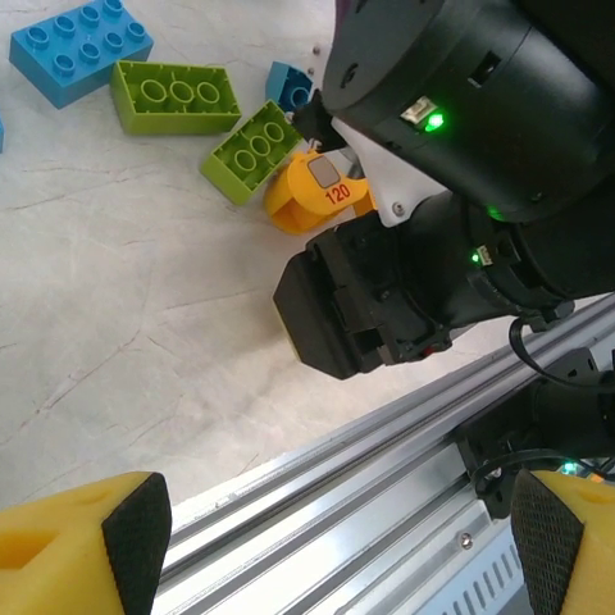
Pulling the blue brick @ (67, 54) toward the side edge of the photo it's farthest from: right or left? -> Right
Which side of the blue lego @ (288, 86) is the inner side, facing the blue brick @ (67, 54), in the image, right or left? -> Left
